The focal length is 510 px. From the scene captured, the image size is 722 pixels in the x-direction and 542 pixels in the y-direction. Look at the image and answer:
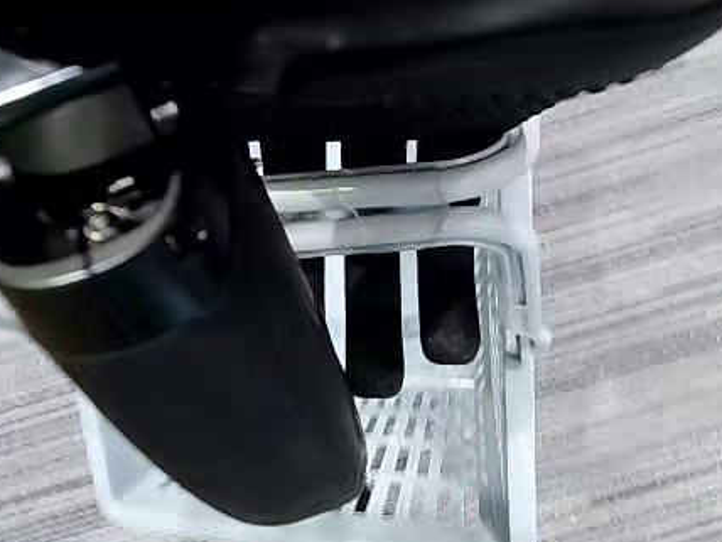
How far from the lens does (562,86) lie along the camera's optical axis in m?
0.063

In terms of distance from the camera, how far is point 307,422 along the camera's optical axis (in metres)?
0.076

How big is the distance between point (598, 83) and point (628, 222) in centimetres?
66.0

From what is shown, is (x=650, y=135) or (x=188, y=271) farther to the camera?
(x=650, y=135)

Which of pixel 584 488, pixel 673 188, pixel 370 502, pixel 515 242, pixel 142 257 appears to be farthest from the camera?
pixel 673 188

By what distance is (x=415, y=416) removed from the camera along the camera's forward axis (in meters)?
0.378

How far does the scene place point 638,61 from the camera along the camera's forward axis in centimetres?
6.1

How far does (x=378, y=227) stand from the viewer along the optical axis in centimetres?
17.5

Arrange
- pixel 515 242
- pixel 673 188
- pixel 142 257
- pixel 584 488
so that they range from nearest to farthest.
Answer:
pixel 142 257 < pixel 515 242 < pixel 584 488 < pixel 673 188

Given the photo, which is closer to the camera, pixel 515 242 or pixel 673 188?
pixel 515 242

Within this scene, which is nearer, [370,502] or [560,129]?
[370,502]

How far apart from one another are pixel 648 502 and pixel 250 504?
0.625 metres

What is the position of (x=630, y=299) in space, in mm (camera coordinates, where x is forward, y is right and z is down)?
(625, 319, 35)

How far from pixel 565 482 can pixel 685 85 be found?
1.734ft

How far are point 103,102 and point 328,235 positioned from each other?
11.9 cm

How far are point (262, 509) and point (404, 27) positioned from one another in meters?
0.075

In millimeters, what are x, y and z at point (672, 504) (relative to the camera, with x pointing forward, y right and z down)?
(564, 340, 256)

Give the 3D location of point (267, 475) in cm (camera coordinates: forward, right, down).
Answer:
(7.6, -1.4, 3.1)

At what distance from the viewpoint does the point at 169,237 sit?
2.10 inches

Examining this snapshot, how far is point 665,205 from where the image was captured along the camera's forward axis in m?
0.656

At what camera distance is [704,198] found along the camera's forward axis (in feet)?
2.155

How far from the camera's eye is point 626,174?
668 millimetres
